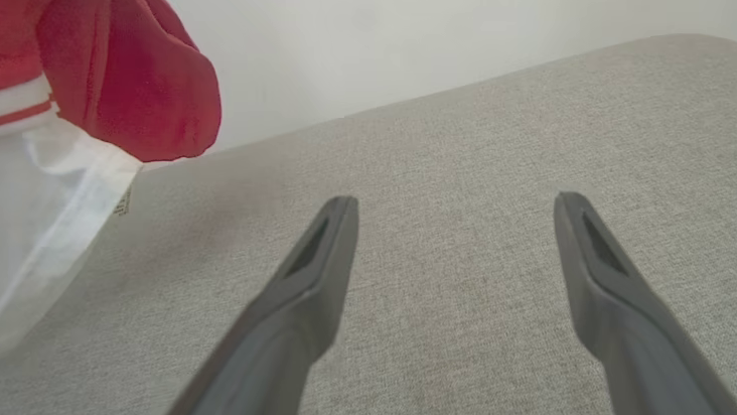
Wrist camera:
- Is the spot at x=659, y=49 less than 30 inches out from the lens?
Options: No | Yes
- Yes
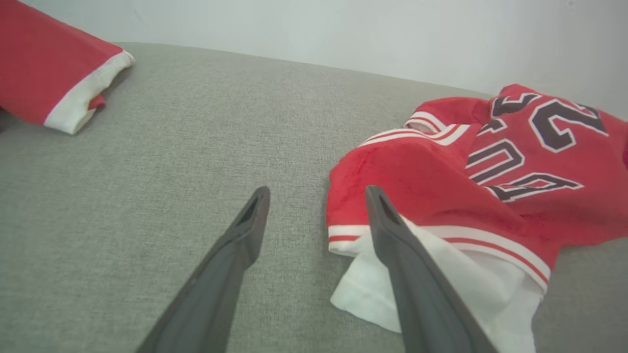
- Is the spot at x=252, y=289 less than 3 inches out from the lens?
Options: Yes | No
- No
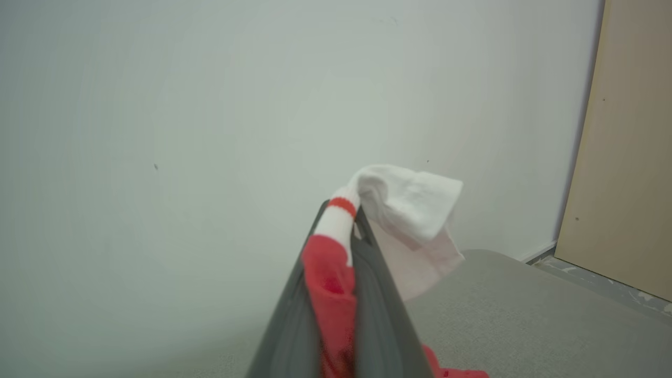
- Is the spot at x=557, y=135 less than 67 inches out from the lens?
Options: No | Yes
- Yes
